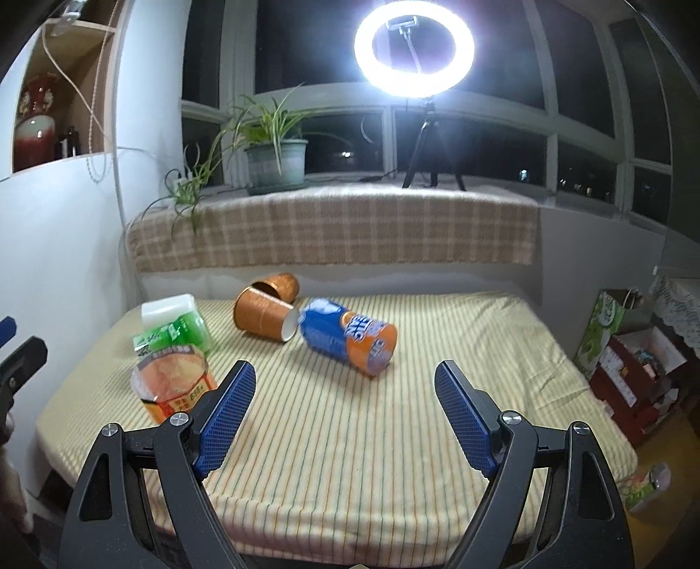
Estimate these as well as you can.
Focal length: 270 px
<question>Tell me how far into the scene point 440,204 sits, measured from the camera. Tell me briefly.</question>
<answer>Looks like 0.444 m.</answer>
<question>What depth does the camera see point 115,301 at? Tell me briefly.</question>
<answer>It's roughly 0.485 m from the lens.</answer>
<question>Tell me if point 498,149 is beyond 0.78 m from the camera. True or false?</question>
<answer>True</answer>
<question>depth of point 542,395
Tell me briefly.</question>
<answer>0.245 m or so.</answer>
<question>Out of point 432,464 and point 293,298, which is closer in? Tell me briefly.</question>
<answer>That would be point 432,464.</answer>
